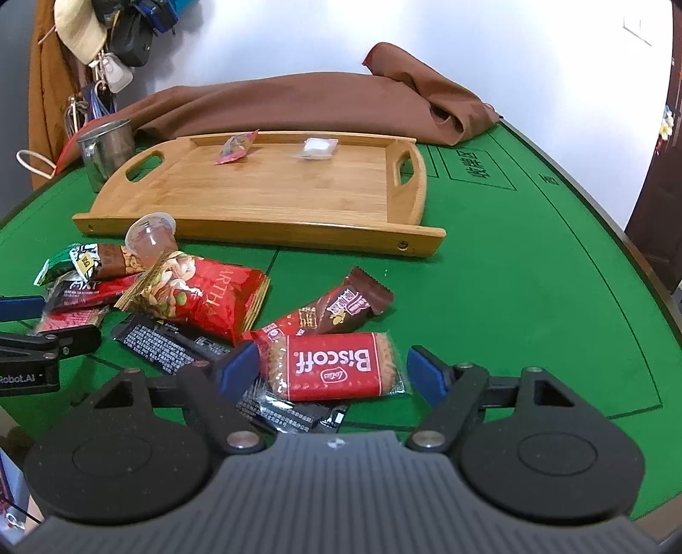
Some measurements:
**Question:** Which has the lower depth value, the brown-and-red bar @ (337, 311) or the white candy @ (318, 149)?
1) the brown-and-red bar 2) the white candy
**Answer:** 1

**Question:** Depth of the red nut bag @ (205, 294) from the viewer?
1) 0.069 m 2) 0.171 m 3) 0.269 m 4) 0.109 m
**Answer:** 2

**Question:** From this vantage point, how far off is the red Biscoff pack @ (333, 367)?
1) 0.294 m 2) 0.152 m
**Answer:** 2

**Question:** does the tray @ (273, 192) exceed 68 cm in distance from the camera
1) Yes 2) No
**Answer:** 2

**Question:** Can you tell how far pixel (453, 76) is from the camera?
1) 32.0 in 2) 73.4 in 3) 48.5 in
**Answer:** 1

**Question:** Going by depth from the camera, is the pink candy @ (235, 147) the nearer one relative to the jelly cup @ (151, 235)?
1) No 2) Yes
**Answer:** 1

